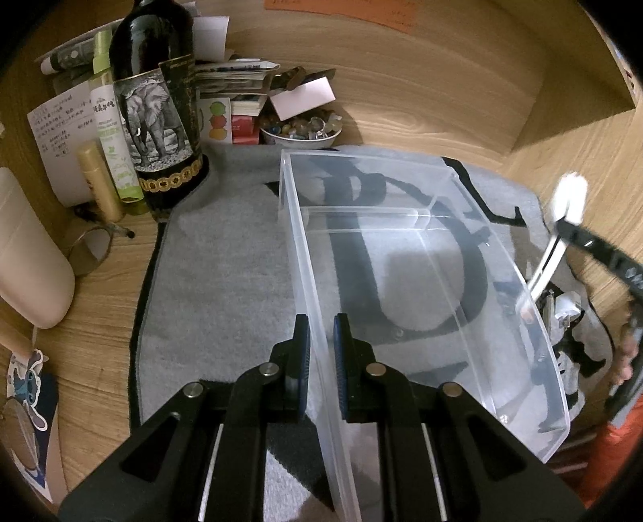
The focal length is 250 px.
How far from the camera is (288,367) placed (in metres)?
0.080

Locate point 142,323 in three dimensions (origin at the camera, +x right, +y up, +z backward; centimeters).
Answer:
(-14.2, -5.0, -15.4)

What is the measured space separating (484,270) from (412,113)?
30.0 centimetres

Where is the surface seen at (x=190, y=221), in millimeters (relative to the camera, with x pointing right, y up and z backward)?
(-119, 35, -199)

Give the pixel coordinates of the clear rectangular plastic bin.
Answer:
[402, 281]

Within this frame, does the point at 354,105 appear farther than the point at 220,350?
Yes

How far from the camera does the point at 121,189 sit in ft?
0.630

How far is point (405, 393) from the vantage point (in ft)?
0.213

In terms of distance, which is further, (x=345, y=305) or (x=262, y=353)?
(x=345, y=305)

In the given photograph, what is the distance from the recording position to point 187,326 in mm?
159

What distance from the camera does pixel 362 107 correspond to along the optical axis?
1.065 ft

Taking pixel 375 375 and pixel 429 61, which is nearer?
pixel 375 375

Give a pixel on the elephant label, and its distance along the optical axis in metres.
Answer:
(156, 116), 0.127 metres

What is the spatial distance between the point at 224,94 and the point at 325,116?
14.1cm

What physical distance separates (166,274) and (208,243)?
4.6 cm

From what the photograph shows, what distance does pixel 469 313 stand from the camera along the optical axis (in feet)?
0.631

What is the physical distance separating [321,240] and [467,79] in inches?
14.96

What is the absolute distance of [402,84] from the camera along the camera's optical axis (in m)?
0.295

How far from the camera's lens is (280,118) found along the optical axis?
25.3cm

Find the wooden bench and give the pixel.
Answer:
[100, 305]
